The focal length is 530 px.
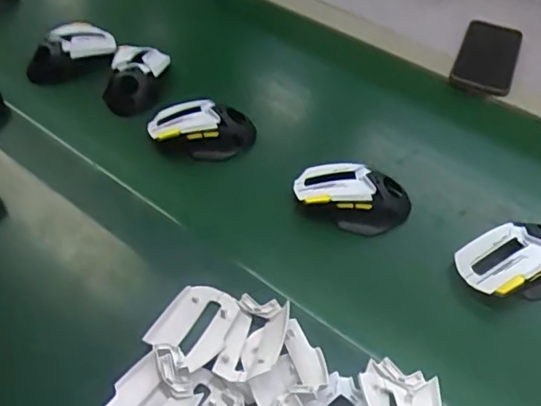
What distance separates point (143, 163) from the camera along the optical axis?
0.60 metres

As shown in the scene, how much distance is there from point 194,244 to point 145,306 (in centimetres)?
7.8

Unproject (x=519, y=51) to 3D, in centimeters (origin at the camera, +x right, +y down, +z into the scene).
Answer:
(33.7, -20.5, 72.3)

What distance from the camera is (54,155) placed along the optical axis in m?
0.60

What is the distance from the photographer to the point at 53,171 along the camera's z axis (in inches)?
22.87

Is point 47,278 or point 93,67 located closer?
point 47,278

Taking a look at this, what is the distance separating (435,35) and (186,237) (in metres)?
0.51

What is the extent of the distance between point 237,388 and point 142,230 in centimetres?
19.8

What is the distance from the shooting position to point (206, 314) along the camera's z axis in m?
0.47

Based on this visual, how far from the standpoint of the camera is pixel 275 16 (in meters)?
0.83

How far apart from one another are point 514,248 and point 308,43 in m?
0.39

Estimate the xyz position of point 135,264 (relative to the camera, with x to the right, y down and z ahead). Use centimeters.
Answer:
(-13.1, 6.0, 52.1)

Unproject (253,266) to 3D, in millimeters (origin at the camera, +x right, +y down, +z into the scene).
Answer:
(-17, 63, 535)

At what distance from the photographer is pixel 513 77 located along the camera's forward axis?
0.68 m

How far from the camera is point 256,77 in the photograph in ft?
2.57

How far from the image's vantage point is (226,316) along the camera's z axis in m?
0.46

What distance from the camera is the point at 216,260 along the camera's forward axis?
52.9cm

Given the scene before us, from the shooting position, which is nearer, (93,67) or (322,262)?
(322,262)

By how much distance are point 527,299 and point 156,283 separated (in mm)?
352

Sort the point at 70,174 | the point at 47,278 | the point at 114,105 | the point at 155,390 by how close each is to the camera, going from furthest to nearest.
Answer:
1. the point at 114,105
2. the point at 70,174
3. the point at 47,278
4. the point at 155,390

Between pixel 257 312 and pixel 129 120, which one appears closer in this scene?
pixel 257 312

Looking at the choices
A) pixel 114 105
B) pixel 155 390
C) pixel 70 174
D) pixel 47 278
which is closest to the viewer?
pixel 155 390

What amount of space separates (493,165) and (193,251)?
1.137ft
